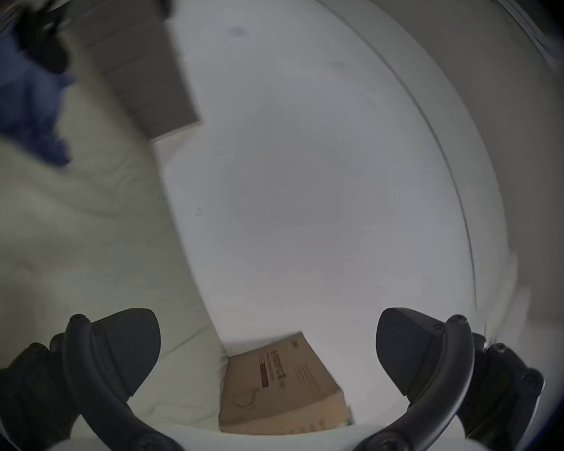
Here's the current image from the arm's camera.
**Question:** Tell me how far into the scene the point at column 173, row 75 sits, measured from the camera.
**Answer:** 0.6 m.

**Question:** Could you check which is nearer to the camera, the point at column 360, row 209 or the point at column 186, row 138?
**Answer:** The point at column 186, row 138.

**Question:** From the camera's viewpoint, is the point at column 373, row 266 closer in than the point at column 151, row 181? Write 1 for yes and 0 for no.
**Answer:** 0

